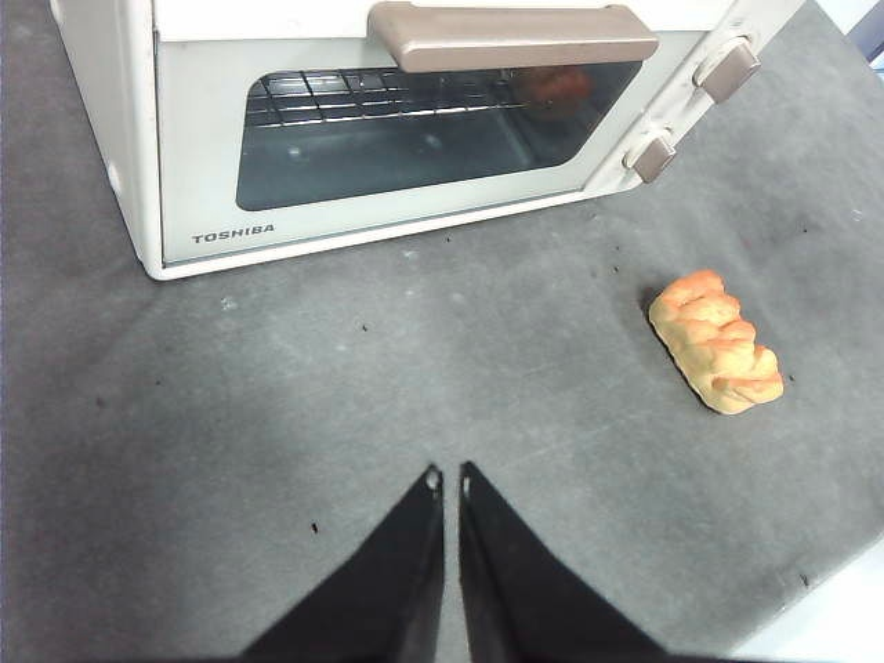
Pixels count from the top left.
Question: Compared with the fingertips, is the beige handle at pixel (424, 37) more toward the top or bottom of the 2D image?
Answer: top

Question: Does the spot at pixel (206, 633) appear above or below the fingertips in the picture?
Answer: below

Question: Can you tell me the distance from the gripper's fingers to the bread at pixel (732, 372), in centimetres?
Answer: 35.4 centimetres

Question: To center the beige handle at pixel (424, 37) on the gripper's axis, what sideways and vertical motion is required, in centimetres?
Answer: left by 1.0 centimetres and up by 9.2 centimetres

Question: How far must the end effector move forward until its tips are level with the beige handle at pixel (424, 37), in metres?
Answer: 0.133 metres

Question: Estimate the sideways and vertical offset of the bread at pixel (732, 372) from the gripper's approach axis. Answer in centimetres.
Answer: right by 19.1 centimetres and down by 10.5 centimetres

